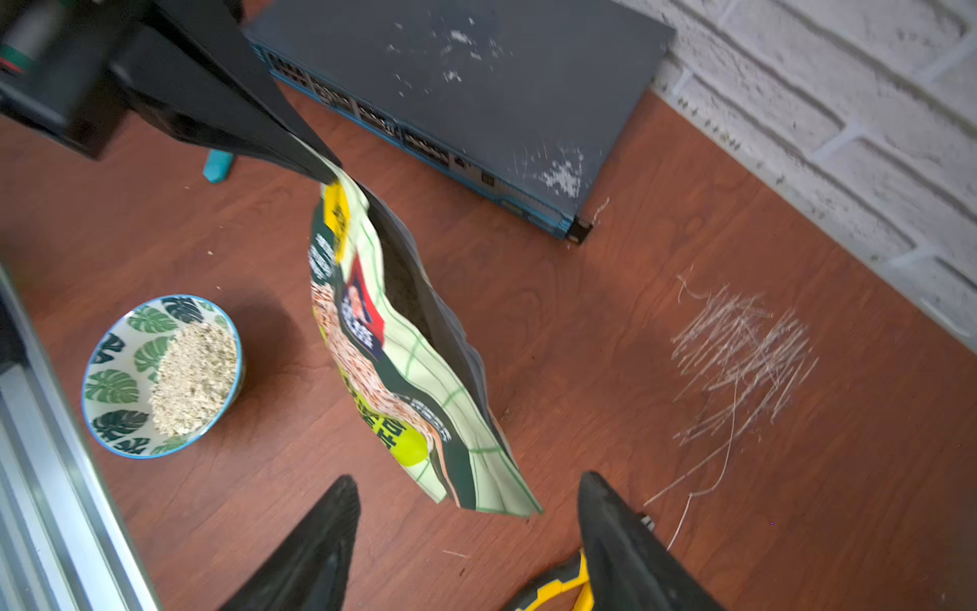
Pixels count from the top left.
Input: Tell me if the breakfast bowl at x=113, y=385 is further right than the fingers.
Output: no
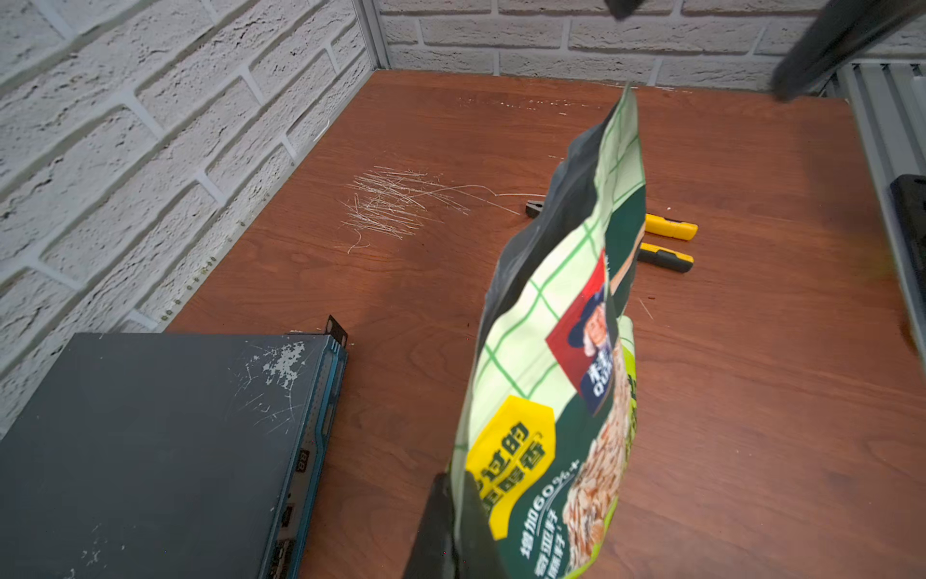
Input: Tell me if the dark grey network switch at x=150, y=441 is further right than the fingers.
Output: no
